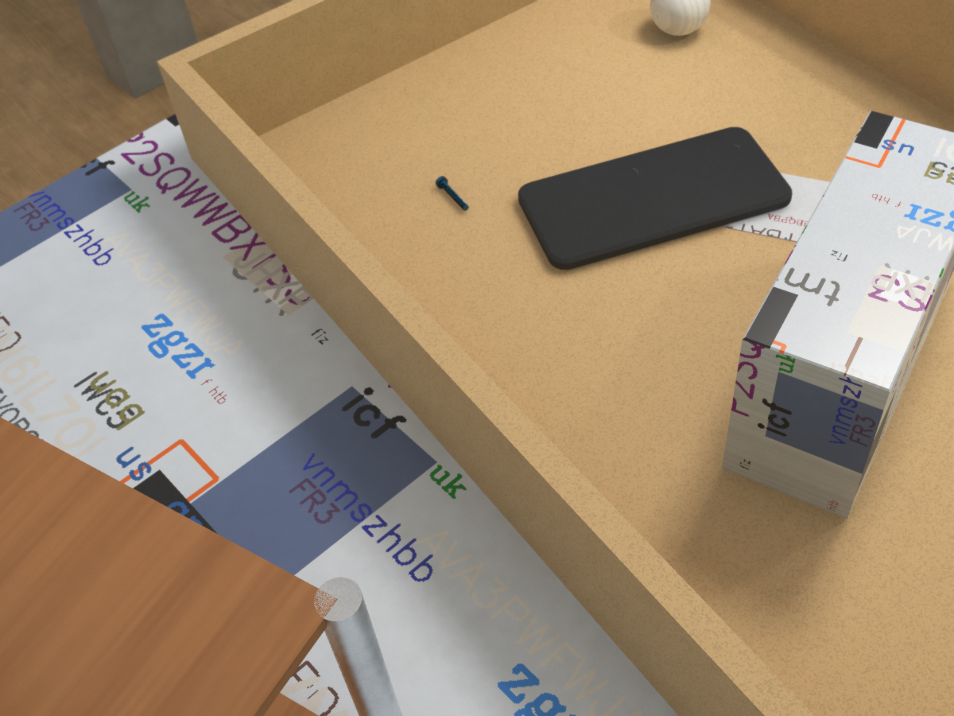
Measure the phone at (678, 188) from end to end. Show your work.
Real size ≈ 14.9 cm
Opposite edges: (533, 230), (771, 162)
Apparent size = √((771 − 533)² + (230 − 162)²) = 248 px
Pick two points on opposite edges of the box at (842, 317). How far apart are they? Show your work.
Real size ≈ 19.0 cm
Opposite edges: (769, 487), (926, 126)
Apparent size = √((926 − 769)² + (487 − 126)²) = 394 px
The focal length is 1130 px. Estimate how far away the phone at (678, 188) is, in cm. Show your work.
Distance = focal length × real size / apparent size = 1130 × 14.9 / 248 = 67.9 cm
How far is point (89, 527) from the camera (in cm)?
37.7
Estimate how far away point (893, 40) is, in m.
0.703
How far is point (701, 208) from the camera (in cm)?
64.6
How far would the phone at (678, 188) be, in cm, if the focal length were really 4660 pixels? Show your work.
Distance = focal length × real size / apparent size = 4660 × 14.9 / 248 = 280.0 cm
